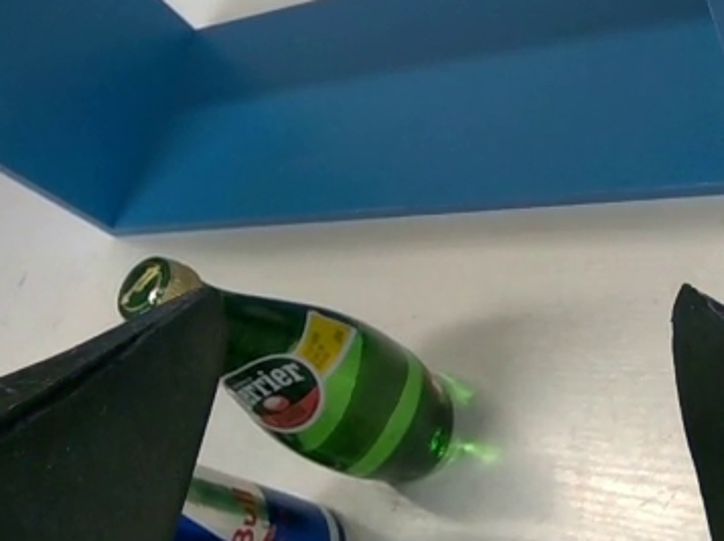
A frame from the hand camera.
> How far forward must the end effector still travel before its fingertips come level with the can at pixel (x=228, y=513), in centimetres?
Still 3.6cm.
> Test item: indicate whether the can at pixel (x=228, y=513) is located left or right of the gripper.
The can at pixel (x=228, y=513)? left.
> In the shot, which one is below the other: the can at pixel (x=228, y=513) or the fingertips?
The can at pixel (x=228, y=513) appears below the fingertips in the shot.
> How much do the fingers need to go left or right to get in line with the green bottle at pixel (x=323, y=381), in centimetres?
Maybe 5.7cm to the left.
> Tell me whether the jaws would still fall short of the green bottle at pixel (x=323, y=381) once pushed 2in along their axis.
yes
